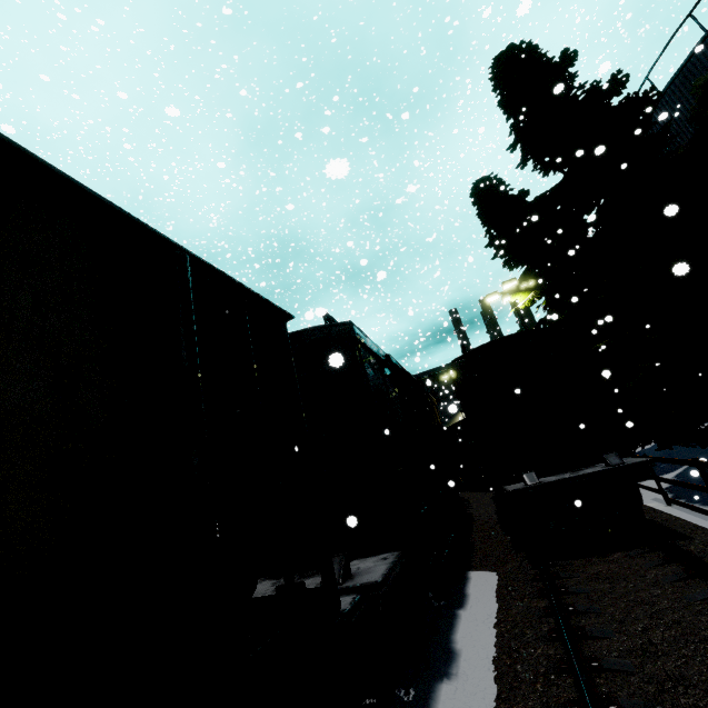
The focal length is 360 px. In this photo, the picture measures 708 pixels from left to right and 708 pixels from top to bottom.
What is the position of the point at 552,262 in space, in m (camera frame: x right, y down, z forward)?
(9.41, -4.34, 16.88)

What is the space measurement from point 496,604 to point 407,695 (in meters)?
2.84

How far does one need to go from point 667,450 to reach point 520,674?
638 inches

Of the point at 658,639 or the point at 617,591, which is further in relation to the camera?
the point at 617,591

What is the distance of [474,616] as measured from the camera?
586cm

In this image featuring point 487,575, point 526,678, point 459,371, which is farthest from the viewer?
point 459,371

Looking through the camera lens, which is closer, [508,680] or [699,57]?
[508,680]

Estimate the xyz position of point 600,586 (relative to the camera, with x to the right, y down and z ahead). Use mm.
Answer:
(3957, 3727, 5736)

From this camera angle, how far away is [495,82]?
47.5 feet

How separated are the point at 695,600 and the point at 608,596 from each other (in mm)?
1034

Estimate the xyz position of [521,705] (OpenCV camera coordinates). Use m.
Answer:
(1.72, 3.61, 3.67)

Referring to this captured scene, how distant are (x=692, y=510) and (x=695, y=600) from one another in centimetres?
523

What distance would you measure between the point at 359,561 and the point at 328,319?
3.78 metres

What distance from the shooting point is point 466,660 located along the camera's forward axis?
4694 millimetres

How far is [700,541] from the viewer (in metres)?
6.53

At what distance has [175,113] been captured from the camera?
3.44m

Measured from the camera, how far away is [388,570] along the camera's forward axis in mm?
4023

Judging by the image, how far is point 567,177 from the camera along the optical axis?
1209 centimetres

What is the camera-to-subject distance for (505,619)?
18.3 ft

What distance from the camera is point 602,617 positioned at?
4824 mm

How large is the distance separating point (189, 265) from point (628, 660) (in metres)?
5.94

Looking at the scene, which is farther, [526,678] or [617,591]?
[617,591]

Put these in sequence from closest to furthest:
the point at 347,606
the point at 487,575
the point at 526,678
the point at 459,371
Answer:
the point at 347,606, the point at 526,678, the point at 487,575, the point at 459,371
